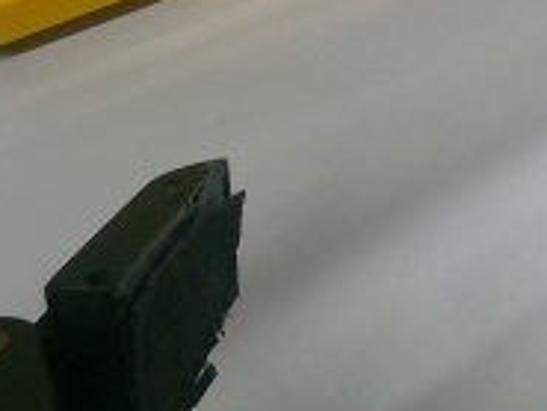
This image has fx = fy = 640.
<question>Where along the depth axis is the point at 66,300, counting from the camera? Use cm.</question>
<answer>7.1cm</answer>
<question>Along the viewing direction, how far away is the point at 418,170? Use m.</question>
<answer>0.190m</answer>
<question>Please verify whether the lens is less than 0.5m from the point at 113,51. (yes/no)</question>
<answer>yes</answer>
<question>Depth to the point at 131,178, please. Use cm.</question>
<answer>20.0cm</answer>
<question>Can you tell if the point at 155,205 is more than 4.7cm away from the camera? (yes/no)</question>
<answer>yes</answer>
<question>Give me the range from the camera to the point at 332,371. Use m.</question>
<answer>0.163m</answer>
